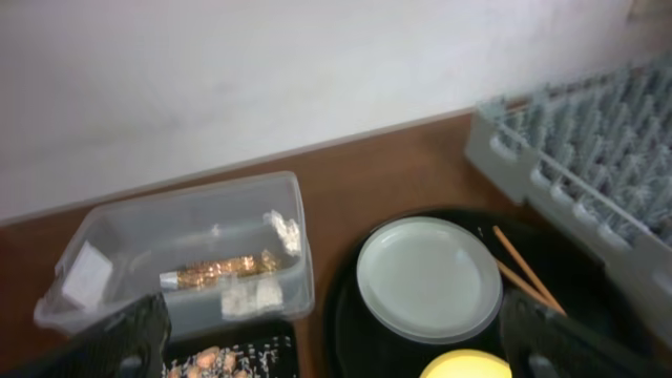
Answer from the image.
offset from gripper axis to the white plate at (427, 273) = Right 128 millimeters and down 245 millimeters.
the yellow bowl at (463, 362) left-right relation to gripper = Right.
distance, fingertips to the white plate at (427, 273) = 415 millimeters.
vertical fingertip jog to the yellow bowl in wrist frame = Down 244 millimeters.
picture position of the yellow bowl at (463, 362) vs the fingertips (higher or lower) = Lower.
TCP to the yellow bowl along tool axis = 167 millimeters.
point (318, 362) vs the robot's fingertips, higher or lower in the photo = Lower.
